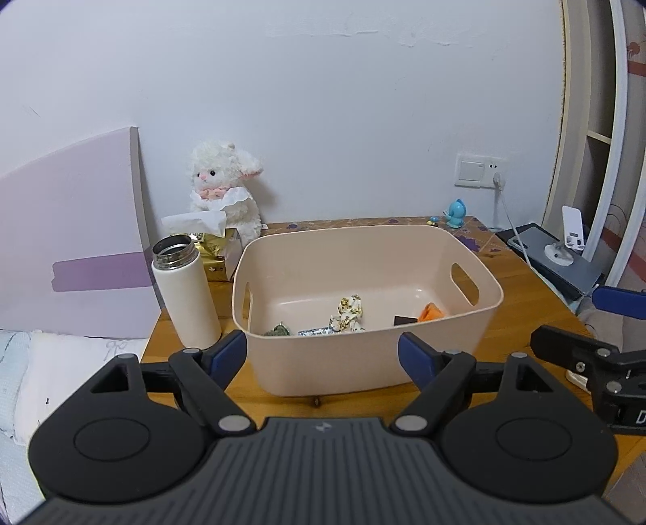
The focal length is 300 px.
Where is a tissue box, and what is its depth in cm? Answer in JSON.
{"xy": [221, 254], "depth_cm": 50.3}
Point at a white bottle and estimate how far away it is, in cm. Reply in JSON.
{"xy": [178, 268], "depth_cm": 31.7}
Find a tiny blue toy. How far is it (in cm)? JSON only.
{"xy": [456, 212], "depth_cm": 68.0}
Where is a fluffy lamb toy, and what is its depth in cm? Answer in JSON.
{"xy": [221, 168], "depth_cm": 54.5}
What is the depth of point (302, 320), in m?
0.44
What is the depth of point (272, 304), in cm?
45.4
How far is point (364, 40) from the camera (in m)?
0.52
